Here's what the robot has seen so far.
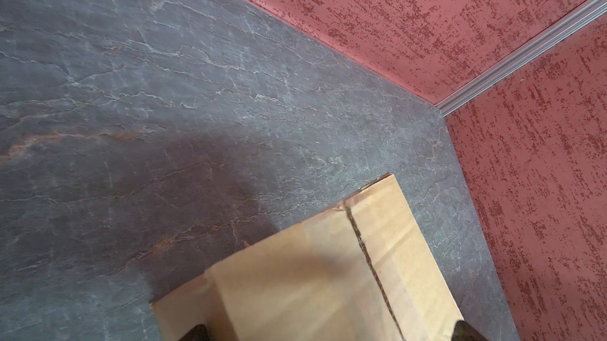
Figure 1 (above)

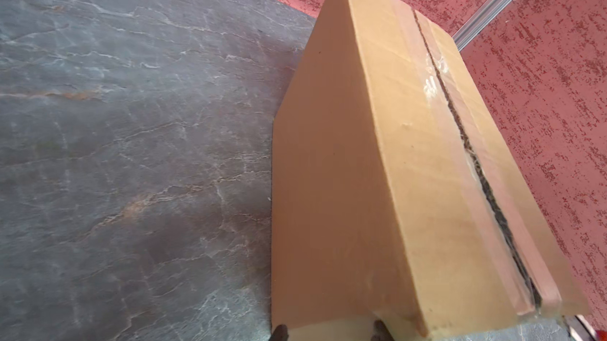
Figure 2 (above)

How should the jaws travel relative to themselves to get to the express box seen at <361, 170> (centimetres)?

Right 1.5 centimetres; up 4.8 centimetres; forward 4.3 centimetres.

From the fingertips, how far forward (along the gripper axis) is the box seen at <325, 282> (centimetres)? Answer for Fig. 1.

1.6 centimetres.

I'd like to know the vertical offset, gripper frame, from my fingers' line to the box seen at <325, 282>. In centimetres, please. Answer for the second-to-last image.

Up 1.1 centimetres.

